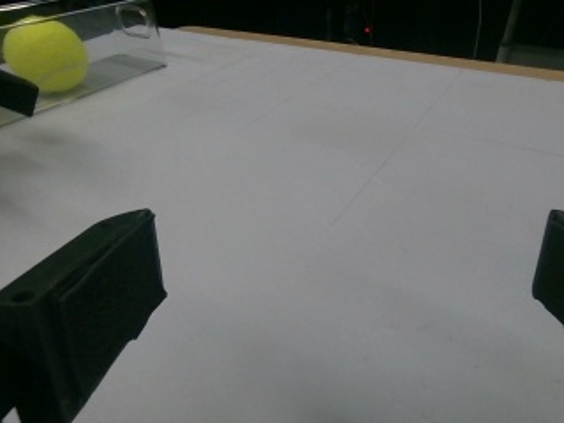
farther object (the yellow ball at (46, 53) | the surface at (215, 277)): the yellow ball at (46, 53)
foreground pick, the tray at (120, 66) vs the surface at (270, 321): the surface at (270, 321)
distance camera to the surface at (312, 59): 17.1 inches
range to the surface at (230, 337): 6.2 inches
camera-to-surface at (198, 233) distance: 8.3 inches
extra camera distance the surface at (448, 66) compared to the surface at (348, 284): 8.4 inches
spatial distance the surface at (198, 233) to the yellow ball at (46, 53): 10.1 inches
